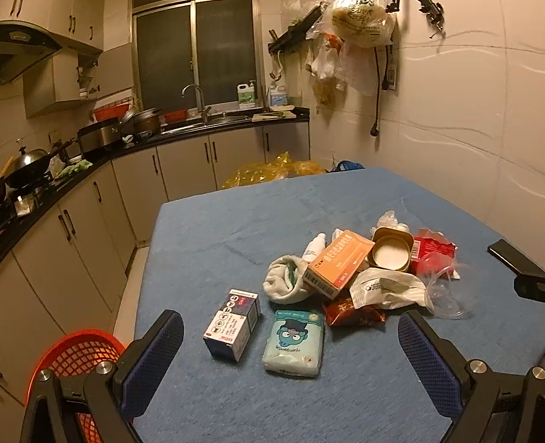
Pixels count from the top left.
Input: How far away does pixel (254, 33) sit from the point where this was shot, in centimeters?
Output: 182.7
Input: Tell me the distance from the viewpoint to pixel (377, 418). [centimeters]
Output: 16.4
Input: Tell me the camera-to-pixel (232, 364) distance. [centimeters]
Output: 23.7
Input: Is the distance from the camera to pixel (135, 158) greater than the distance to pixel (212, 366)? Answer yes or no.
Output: yes
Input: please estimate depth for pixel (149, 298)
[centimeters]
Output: 33.3
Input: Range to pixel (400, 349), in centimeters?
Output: 22.8
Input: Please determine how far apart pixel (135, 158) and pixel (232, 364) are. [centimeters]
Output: 168.9
